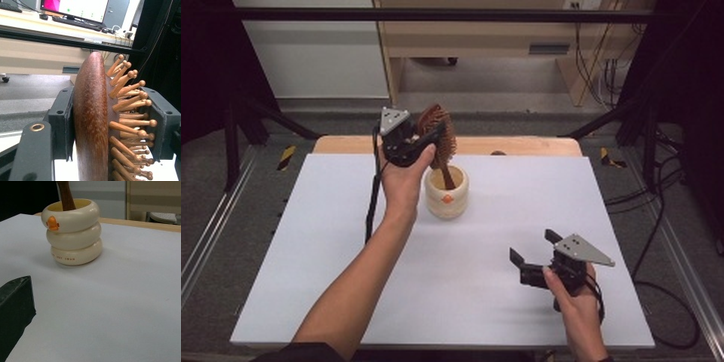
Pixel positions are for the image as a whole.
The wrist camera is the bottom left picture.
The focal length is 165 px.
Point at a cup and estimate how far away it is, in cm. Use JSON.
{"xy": [72, 232], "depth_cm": 26.8}
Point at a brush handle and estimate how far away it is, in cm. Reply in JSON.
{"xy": [65, 194], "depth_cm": 27.9}
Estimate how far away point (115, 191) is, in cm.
142.5
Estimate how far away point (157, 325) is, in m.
0.190
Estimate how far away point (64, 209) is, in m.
0.289
